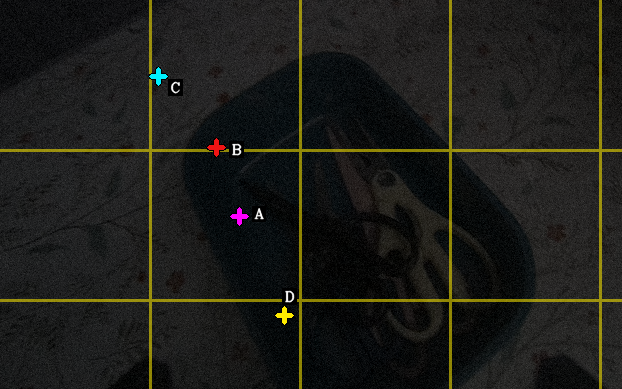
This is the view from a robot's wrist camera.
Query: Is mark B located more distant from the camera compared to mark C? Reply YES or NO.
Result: NO
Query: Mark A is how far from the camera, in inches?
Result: 13.2 inches
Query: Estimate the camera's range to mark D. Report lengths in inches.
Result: 11.5 inches
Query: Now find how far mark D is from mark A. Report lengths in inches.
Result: 3.5 inches
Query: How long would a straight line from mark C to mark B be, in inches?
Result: 6.9 inches
